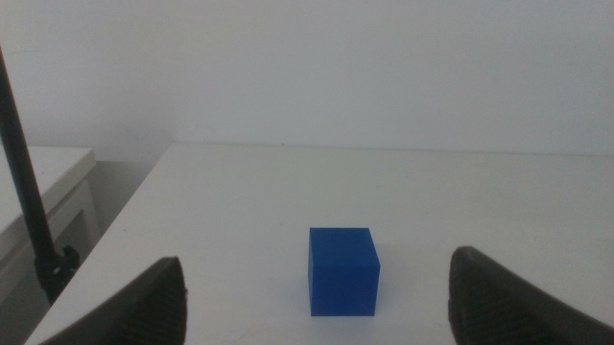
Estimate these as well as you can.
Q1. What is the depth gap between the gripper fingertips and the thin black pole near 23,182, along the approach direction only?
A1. About 30.8 cm.

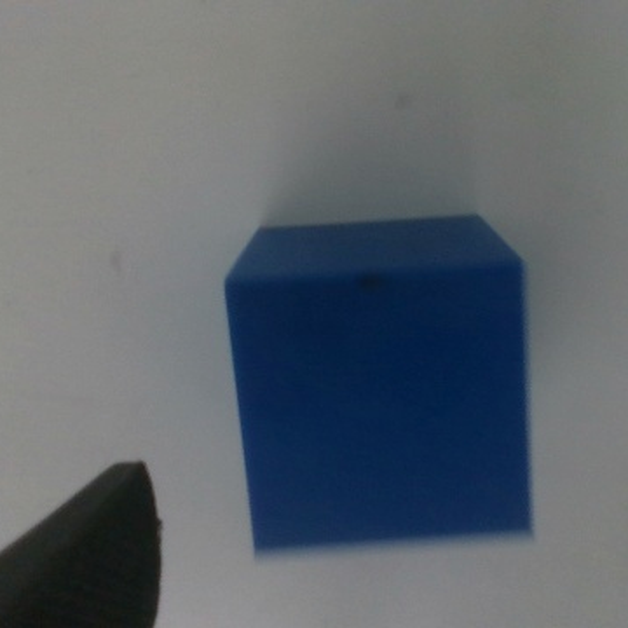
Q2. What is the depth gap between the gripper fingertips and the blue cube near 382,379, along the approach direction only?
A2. About 2.1 cm.

